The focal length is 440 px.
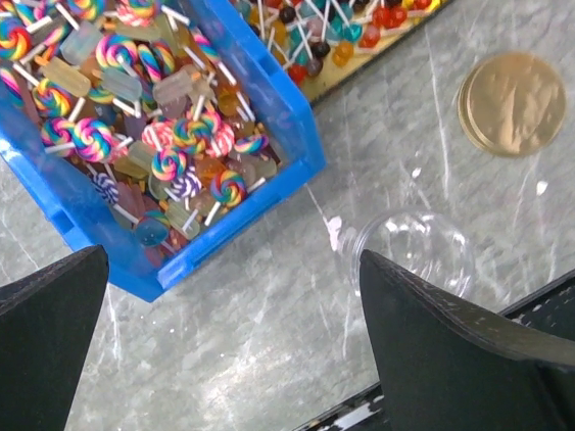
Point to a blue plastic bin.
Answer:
(281,124)

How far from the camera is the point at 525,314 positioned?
0.38m

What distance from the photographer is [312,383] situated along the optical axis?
0.36 m

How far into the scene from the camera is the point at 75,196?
0.25 meters

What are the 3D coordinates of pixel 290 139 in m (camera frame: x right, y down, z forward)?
(0.001, -0.049, 0.285)

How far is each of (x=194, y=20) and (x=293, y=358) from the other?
0.857ft

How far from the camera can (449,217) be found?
0.37 m

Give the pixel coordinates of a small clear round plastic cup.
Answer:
(415, 250)

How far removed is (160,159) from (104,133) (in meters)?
0.04

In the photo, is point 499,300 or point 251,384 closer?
point 251,384

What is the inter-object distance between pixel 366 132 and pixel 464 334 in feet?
0.97

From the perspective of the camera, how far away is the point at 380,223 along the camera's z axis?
365mm

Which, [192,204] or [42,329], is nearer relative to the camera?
[42,329]

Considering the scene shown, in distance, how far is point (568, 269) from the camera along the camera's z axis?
38.5 centimetres

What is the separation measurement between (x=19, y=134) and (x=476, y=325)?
25.2 cm

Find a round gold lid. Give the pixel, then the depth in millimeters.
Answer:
(514, 102), 368 millimeters

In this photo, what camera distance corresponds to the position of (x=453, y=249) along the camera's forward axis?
373 mm

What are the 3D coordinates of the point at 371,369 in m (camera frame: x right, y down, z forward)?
(0.067, 0.124, 0.365)

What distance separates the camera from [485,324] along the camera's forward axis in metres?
0.09

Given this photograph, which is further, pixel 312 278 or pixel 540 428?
pixel 312 278
